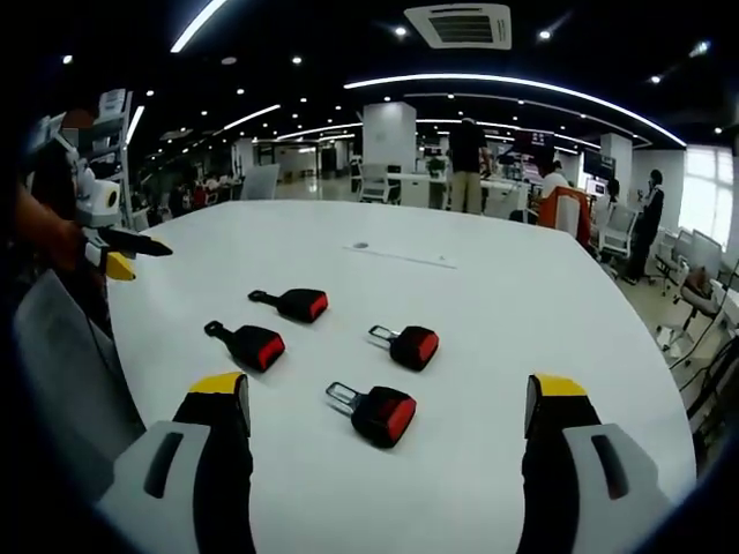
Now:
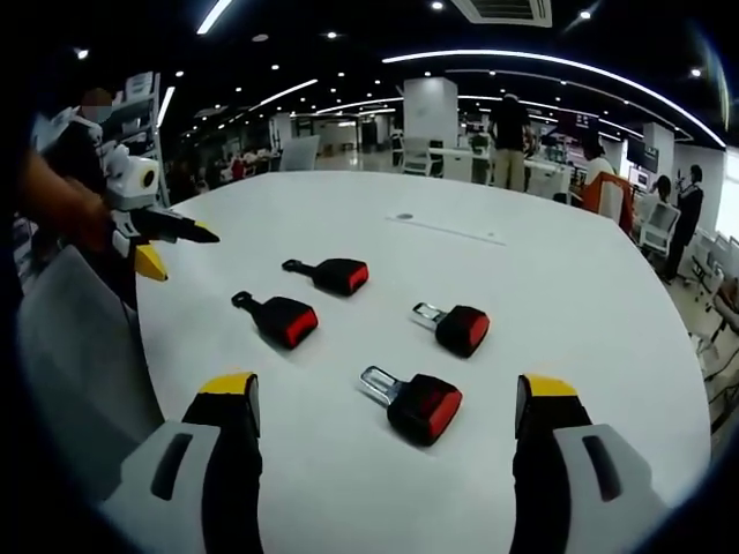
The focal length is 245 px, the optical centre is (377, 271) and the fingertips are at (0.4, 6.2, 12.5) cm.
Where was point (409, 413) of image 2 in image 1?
[370, 419]
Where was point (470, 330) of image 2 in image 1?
[420, 347]
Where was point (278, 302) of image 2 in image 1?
[248, 330]
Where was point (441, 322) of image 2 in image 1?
[394, 341]
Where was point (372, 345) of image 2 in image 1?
[334, 365]
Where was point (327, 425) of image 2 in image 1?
[300, 434]
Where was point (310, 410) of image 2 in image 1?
[284, 423]
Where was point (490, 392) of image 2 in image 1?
[442, 399]
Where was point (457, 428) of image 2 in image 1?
[415, 432]
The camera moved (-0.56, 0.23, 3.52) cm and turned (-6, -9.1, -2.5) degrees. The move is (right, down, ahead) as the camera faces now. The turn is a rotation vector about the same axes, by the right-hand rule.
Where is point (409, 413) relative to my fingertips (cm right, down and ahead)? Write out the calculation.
Same point in image 1: (370, 419)
Lens distortion: too large to triangulate
Depth ≈ 15.8 cm
Right of the camera ≈ 2.4 cm
Down from the camera ≈ 10.6 cm
From the fingertips = (right, down, depth) − fingertips = (2.4, 10.6, 15.8) − (0.4, 6.2, 12.5) = (2.0, 4.4, 3.3) cm
Would the fingertips close on that exact spot? no
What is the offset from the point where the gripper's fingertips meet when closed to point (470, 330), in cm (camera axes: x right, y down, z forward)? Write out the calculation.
Same point in image 1: (420, 347)
Lens distortion: too large to triangulate
Depth ≈ 23.0 cm
Right of the camera ≈ 9.4 cm
Down from the camera ≈ 6.0 cm
From the fingertips = (right, down, depth) − fingertips = (9.4, 6.0, 23.0) − (0.4, 6.2, 12.5) = (9.0, -0.2, 10.5) cm
Would the fingertips close on that exact spot? no
